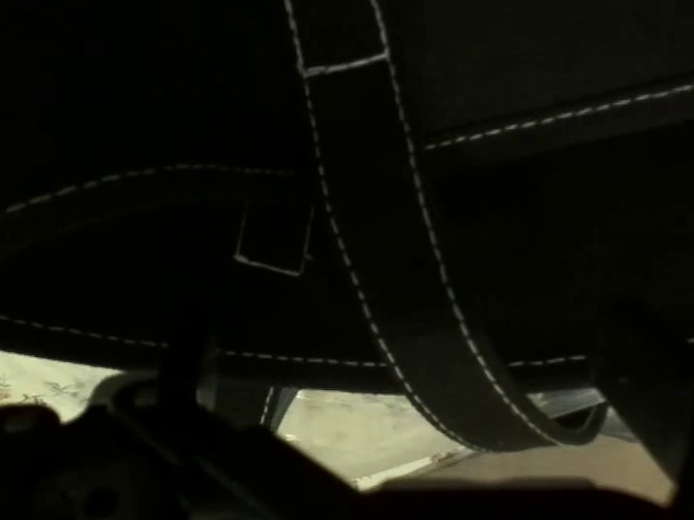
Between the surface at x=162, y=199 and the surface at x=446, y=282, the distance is 7.0 cm.
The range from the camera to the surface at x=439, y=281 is 17.1 cm.
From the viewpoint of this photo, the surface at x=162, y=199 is 16.7 cm away.
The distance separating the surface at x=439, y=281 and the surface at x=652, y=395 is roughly 5.0 cm.
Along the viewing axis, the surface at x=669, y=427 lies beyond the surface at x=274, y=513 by 5.6 cm.
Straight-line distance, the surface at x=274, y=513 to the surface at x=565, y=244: 17.0 cm.
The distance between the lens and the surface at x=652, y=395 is 14.4 cm.
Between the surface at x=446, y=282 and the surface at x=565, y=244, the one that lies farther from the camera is the surface at x=565, y=244.
